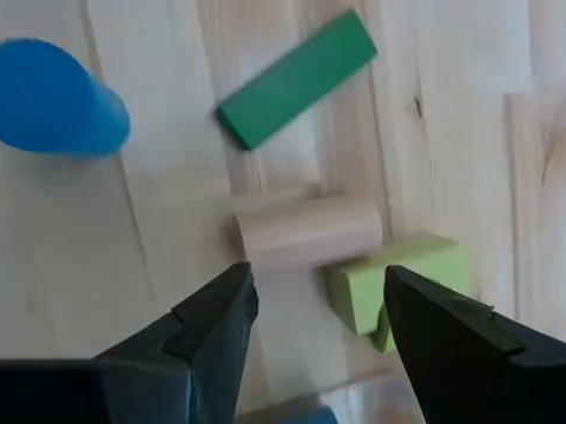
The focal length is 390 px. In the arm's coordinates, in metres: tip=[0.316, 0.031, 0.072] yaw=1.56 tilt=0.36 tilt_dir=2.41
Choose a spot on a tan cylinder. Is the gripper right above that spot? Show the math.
Tan cylinder: at (307, 231)
Spot straight below the gripper: (283, 247)
Offset right in the picture ≈ 0.010 m
Offset up in the picture ≈ 0.006 m
Picture right, in the arm's axes = (cos(yaw), sin(yaw)) = (cos(1.56), sin(1.56)) = (0.011, 1.000)
Picture up, in the arm's axes = (-sin(yaw), cos(yaw)) = (-1.000, 0.011)
Move = offset right × picture right + offset up × picture up = 0.010 × (0.011, 1.000) + 0.006 × (-1.000, 0.011) = (-0.006, 0.010) m
Goal = tip + move = (0.316, 0.031) + (-0.006, 0.010) = (0.310, 0.041) m
Length of the move = √((-0.006)² + 0.010²) = 0.012 m
Lined up (within 0.02 m)? 0.012 < 0.02, so yes
